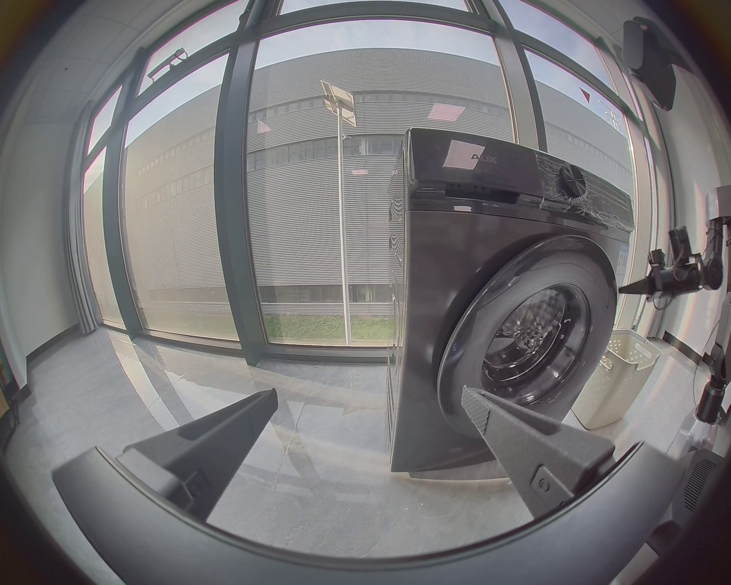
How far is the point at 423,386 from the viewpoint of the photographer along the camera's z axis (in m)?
0.340

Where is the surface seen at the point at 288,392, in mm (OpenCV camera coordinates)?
(-348, 463, 812)

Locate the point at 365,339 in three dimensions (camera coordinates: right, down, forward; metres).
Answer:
(0.003, 0.254, 1.045)

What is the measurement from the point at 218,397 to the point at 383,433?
764 mm

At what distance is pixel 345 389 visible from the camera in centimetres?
84.4

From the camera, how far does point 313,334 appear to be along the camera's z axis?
1.058 meters

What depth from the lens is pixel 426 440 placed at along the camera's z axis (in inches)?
15.62

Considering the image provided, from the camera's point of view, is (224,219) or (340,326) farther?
(340,326)

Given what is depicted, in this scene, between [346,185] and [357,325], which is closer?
[346,185]

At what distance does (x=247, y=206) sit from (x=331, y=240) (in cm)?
48.0

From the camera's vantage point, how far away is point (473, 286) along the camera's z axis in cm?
27.7

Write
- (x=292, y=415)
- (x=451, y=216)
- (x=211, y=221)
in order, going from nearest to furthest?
(x=451, y=216)
(x=292, y=415)
(x=211, y=221)

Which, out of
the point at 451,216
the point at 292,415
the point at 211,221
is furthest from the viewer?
the point at 211,221

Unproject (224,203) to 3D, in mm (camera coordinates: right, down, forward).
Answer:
(-626, -392, 721)

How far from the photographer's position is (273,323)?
1.054m

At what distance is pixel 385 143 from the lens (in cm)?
74.7

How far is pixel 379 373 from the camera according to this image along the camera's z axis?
3.110ft

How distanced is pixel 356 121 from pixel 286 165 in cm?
38.1

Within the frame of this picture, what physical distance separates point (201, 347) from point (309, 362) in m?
0.798

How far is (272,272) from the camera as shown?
0.965 meters

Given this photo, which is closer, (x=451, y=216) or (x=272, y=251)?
(x=451, y=216)

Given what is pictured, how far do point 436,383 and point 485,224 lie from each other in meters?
0.285

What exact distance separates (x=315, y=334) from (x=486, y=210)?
3.259 ft
